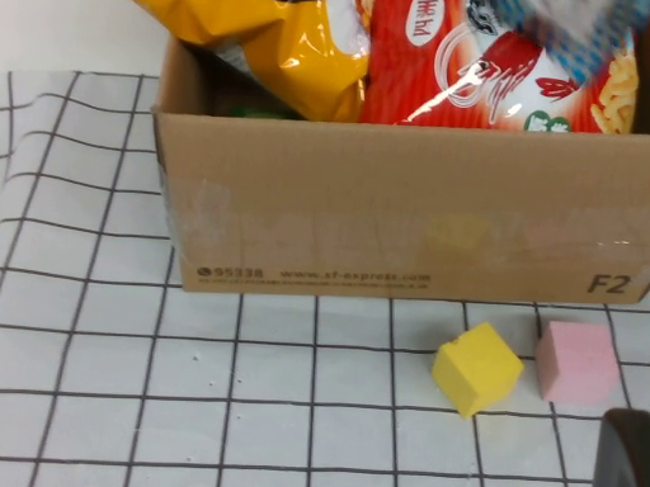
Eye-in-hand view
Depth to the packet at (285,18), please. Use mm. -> 418 mm.
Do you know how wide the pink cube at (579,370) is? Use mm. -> 47 mm.
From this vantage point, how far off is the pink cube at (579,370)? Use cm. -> 44.2 cm.
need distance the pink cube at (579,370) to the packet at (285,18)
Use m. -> 0.258 m.
